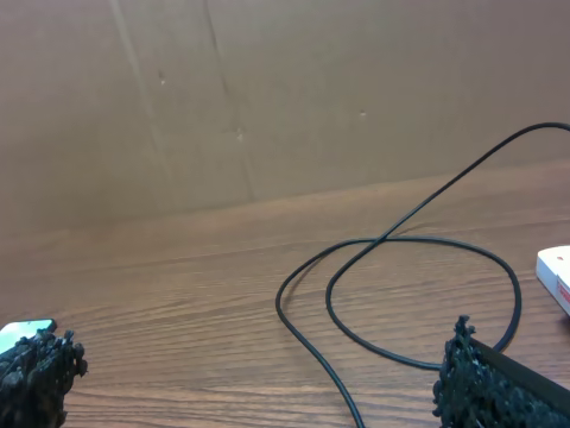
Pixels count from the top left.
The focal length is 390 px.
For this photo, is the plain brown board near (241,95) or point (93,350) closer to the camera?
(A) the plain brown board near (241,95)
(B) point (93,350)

(B)

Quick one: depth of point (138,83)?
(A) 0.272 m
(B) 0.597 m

(B)

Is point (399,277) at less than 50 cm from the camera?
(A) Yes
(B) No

(A)

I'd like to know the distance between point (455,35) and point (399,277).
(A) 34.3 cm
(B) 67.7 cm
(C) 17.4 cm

(A)

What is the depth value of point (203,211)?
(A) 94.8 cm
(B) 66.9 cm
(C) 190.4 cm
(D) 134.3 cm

(B)

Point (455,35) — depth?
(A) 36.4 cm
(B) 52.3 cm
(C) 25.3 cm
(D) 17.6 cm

(B)

